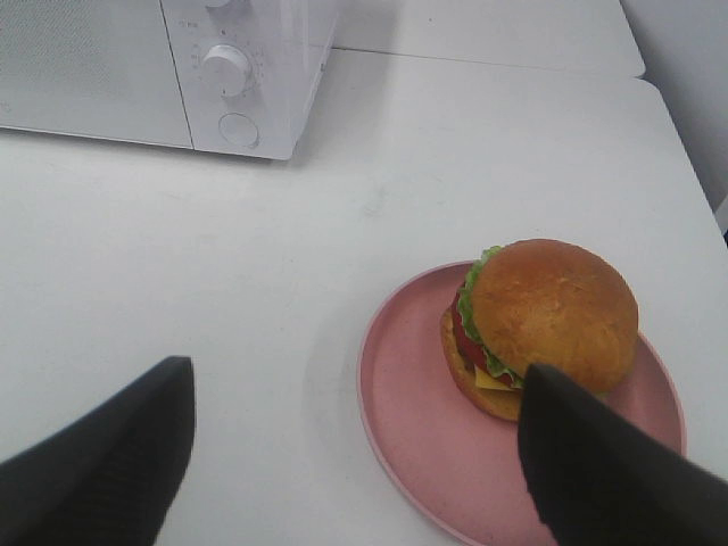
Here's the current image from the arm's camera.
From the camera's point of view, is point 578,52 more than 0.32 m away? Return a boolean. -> True
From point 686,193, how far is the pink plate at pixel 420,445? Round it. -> ~0.36 m
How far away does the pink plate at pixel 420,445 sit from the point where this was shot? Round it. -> Roughly 0.35 m from the viewpoint.
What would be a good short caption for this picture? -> Burger on a pink plate
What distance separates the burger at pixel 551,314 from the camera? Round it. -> It's roughly 0.31 m from the lens.
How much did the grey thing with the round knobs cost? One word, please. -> Unknown
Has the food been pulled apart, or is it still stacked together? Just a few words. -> Still stacked together
